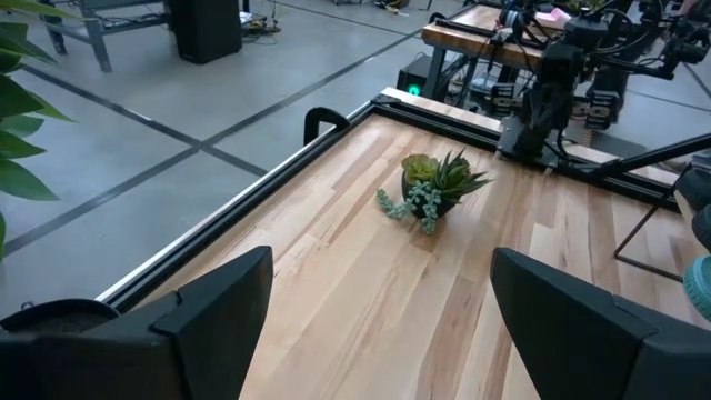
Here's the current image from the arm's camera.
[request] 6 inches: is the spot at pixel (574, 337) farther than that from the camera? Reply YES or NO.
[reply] NO
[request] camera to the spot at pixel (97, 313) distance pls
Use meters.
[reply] approx. 0.384 meters
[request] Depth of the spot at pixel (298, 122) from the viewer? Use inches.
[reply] approx. 108.7 inches
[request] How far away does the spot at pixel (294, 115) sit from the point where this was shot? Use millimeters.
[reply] approx. 2854 millimeters
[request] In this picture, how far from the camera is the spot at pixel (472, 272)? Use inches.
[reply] approx. 20.6 inches
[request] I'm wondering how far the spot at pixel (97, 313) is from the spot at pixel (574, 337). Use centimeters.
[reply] approx. 46.0 centimeters
